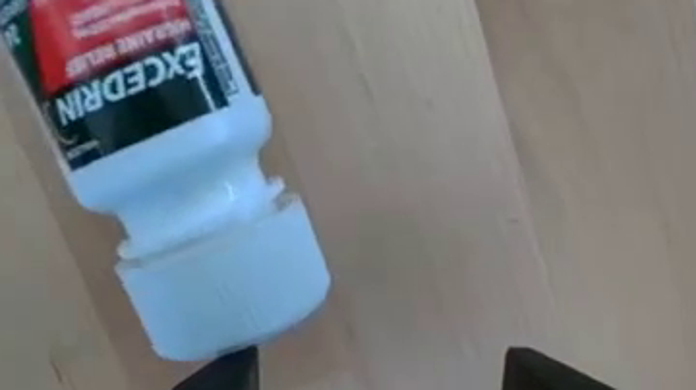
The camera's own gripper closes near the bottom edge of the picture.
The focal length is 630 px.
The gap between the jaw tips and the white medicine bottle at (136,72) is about 63mm.
